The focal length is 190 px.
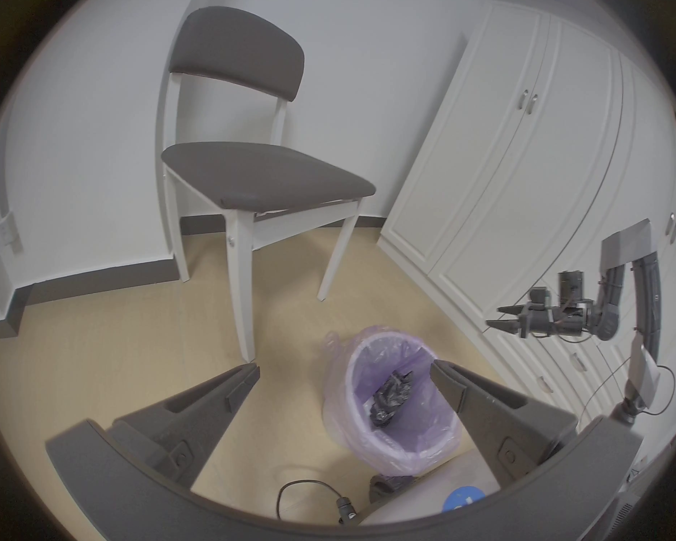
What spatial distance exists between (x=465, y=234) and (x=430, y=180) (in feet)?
1.045

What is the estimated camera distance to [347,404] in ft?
0.741

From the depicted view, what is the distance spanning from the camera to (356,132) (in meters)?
0.803

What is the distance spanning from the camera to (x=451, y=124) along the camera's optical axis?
0.660 m

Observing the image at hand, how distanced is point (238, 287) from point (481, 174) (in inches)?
37.58

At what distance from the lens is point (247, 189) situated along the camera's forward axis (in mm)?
182

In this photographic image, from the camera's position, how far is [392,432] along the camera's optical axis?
0.325 m

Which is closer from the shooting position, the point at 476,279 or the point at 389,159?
the point at 476,279

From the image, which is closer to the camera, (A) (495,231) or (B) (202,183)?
(B) (202,183)

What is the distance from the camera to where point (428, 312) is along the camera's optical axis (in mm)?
833

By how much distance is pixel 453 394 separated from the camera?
0.062 metres

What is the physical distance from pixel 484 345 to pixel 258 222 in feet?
3.382

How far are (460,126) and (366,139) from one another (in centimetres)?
47.6

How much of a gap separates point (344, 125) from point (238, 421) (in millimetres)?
1145

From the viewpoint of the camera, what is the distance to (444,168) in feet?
2.463

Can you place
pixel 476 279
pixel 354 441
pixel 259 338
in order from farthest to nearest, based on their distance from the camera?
pixel 476 279 > pixel 259 338 > pixel 354 441

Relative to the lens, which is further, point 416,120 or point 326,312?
point 416,120

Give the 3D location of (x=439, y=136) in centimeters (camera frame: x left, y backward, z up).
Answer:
(-49.7, -72.8, 66.1)

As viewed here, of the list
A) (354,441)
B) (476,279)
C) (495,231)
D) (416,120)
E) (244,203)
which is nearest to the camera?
(244,203)

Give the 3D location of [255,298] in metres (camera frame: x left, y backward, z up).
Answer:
(0.280, -0.596, -0.092)

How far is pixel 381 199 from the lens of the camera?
1247mm

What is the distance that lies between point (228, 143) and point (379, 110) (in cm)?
80.1

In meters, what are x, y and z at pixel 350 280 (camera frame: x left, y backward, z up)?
(-0.056, -0.830, -0.046)
